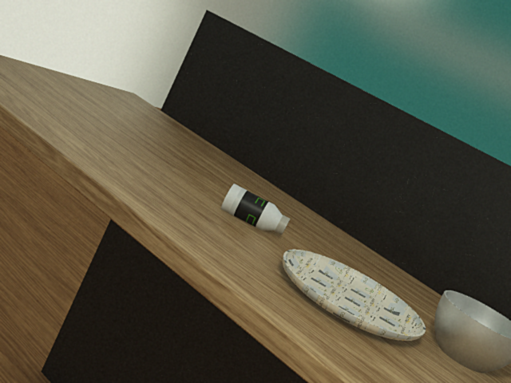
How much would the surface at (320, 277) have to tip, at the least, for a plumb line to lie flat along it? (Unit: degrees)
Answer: 90°
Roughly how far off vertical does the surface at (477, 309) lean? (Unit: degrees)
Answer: 3°
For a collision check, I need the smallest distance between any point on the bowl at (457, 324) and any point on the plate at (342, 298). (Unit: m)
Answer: 0.019 meters
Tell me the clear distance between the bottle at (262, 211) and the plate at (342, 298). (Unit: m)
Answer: 0.077 meters
